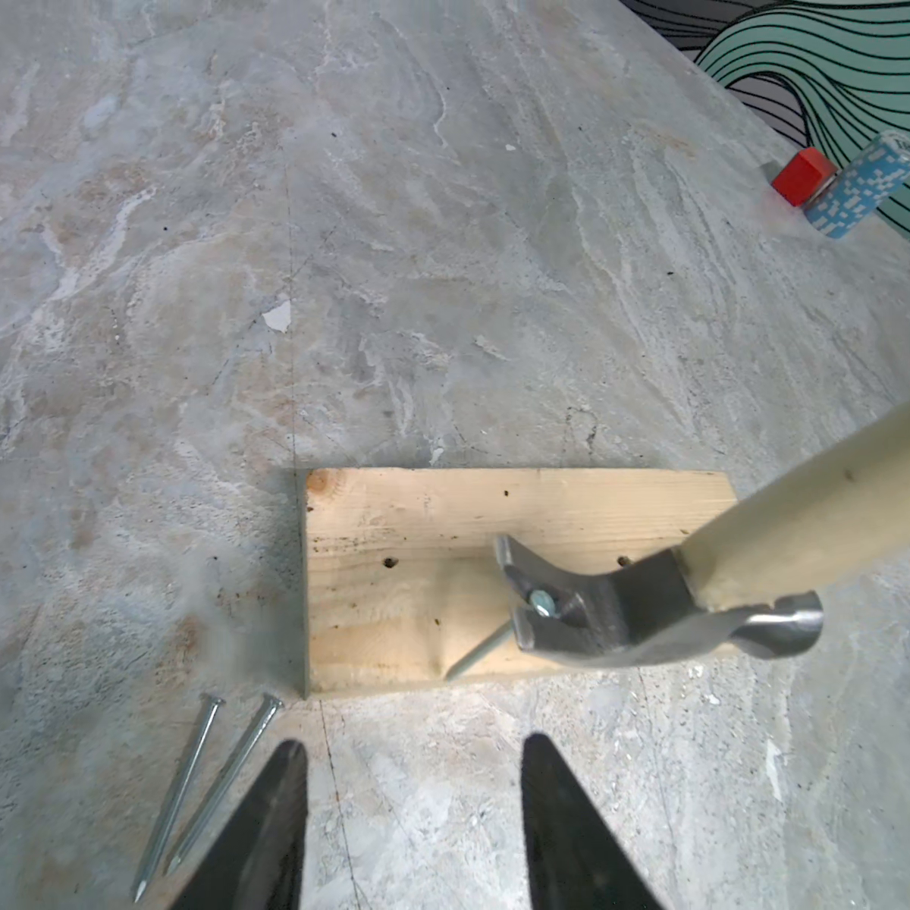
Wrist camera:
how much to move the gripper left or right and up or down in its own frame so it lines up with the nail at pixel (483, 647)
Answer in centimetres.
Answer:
Right 2.5 cm and down 5.0 cm.
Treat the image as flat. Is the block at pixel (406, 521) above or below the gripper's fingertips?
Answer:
Above.
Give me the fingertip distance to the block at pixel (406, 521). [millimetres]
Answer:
111 mm.
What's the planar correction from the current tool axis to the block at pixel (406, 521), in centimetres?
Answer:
Left 0.3 cm and down 2.2 cm.
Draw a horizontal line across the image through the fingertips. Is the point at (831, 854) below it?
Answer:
Yes.
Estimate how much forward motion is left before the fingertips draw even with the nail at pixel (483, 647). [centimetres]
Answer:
7.4 cm.
